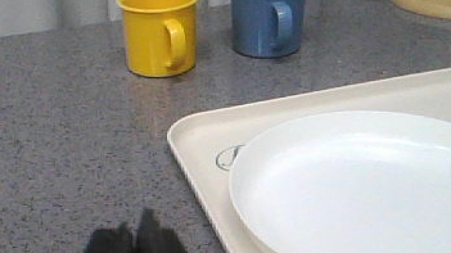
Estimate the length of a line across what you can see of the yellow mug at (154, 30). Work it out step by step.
Physical size ≈ 6.7 cm
Edges: (123, 30), (194, 30)
Size in the image = 194 − 123 = 71 px
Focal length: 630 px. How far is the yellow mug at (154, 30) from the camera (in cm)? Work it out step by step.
Depth = focal length × physical size ÷ size in the image = 630 × 6.7 ÷ 71 = 59.5 cm
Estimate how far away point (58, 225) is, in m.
0.406
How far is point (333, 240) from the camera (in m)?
0.370
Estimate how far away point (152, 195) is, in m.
0.428
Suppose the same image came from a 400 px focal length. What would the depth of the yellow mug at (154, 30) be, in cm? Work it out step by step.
Depth = focal length × physical size ÷ size in the image = 400 × 6.7 ÷ 71 = 37.7 cm
